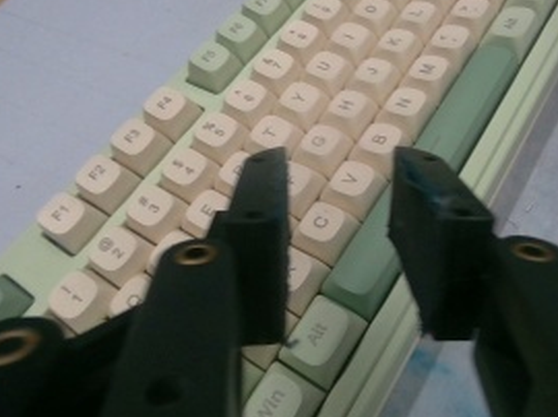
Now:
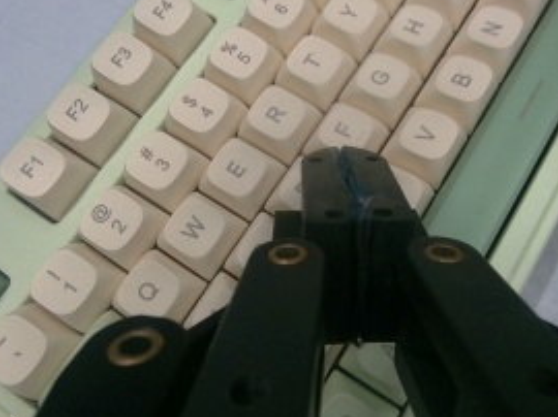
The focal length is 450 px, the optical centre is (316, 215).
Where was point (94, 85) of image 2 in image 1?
[112, 157]
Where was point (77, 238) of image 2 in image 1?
[87, 266]
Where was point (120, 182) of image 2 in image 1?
[123, 224]
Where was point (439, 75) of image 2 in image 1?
[363, 137]
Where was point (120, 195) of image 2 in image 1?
[122, 231]
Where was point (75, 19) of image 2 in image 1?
[108, 118]
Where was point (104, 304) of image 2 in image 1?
[102, 311]
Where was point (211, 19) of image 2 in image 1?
[201, 108]
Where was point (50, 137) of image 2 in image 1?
[78, 195]
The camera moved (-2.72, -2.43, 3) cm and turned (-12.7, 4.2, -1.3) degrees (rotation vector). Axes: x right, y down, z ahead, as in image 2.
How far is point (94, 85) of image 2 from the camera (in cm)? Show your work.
In image 1: (112, 157)
Lens distortion: small
Corrected for the turn = (112, 157) rotated by (12.7, -4.2, 1.3) degrees = (60, 41)
Disparity in y = 41 − 85 = -44 px
Pixels from centre = 41 − 215 = -174 px
Depth = (focal length × move down − pixels from centre × move ahead) ÷ disparity = (450 × (-2.43) − (-174) × 3) ÷ (-44) = (-1093.5 − (-522)) ÷ (-44) = -571.5 ÷ (-44) = 13.0 cm
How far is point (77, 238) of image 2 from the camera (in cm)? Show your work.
In image 1: (87, 266)
Lens distortion: small
Corrected for the turn = (87, 266) rotated by (12.7, -4.2, 1.3) degrees = (43, 160)
Disparity in y = 160 − 238 = -78 px
Pixels from centre = 160 − 215 = -55 px
Depth = (focal length × move down − pixels from centre × move ahead) ÷ disparity = (450 × (-2.43) − (-55) × 3) ÷ (-78) = (-1093.5 − (-165)) ÷ (-78) = -928.5 ÷ (-78) = 11.9 cm
